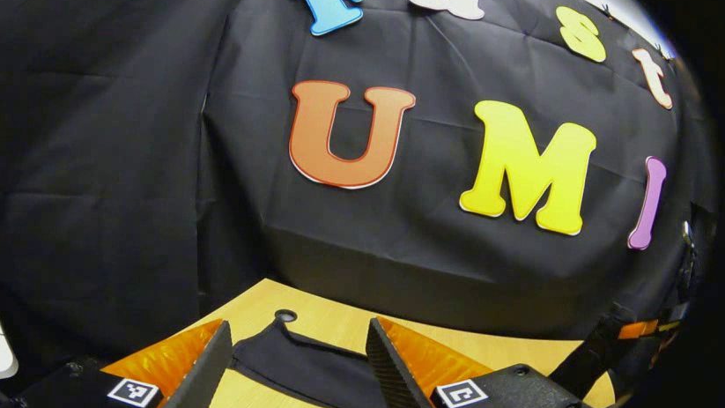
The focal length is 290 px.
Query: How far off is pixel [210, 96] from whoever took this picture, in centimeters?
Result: 70.5
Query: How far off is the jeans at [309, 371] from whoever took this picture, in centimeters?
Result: 41.4
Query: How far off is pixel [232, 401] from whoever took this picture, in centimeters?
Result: 29.0
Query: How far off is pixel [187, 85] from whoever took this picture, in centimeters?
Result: 62.8
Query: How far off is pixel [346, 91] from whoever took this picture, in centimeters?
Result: 68.8
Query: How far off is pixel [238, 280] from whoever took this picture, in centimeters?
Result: 81.9
